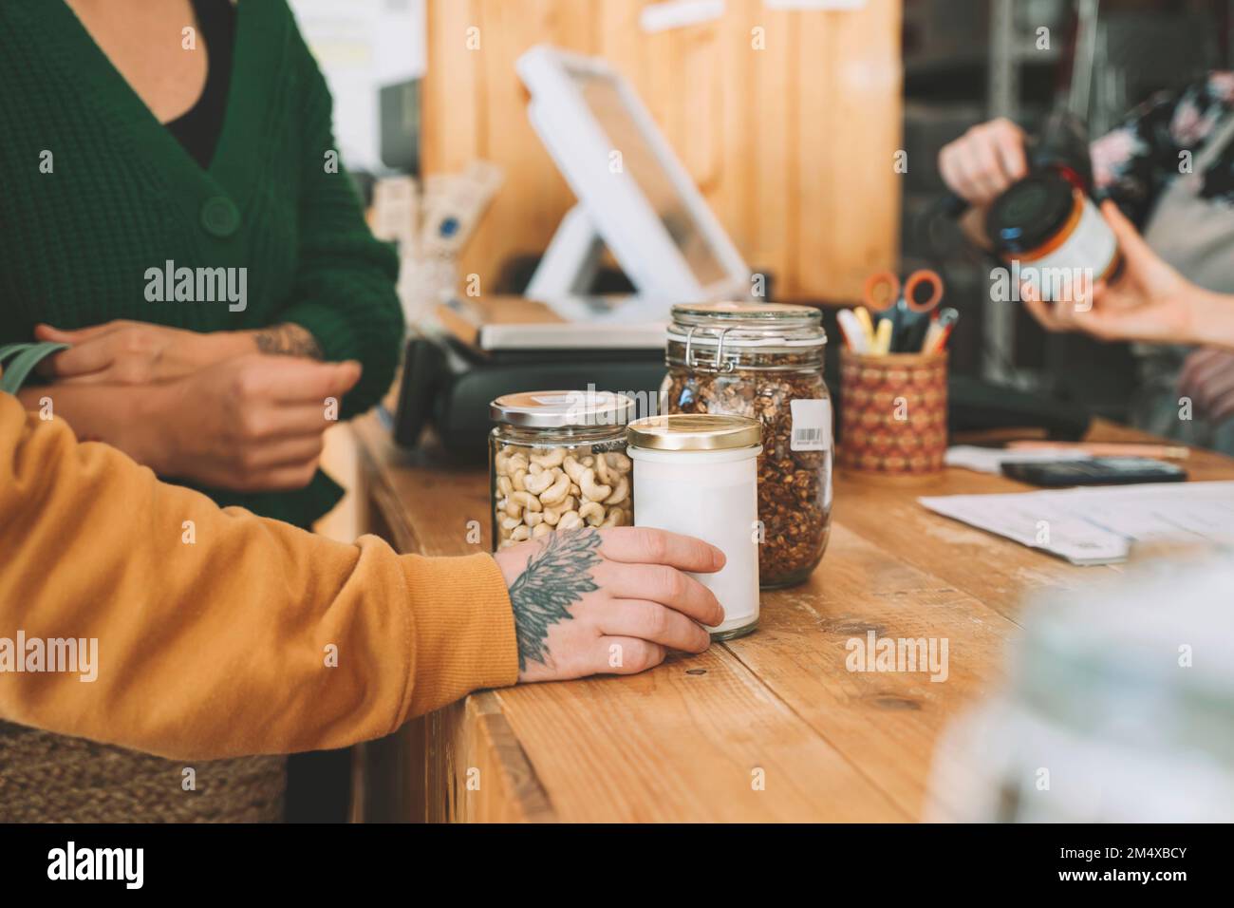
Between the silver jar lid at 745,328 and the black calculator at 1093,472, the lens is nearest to the silver jar lid.
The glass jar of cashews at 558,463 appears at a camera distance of 1.040m.
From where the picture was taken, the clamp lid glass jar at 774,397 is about 1.105m away.
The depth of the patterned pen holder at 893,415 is 1.464m.
